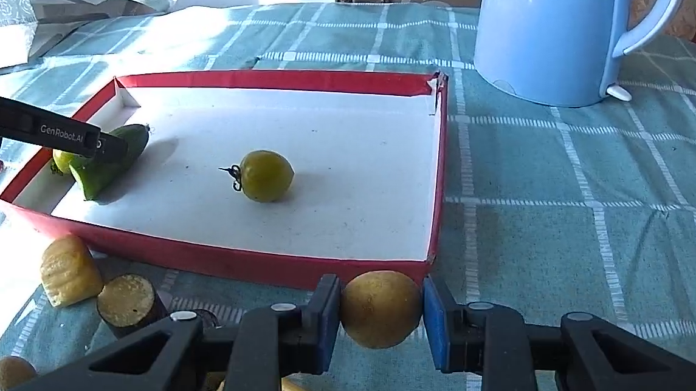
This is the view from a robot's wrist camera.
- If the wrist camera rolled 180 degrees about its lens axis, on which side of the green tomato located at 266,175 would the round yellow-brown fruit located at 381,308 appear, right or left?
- Left.
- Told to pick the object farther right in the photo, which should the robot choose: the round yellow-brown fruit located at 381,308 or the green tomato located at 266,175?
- The round yellow-brown fruit.
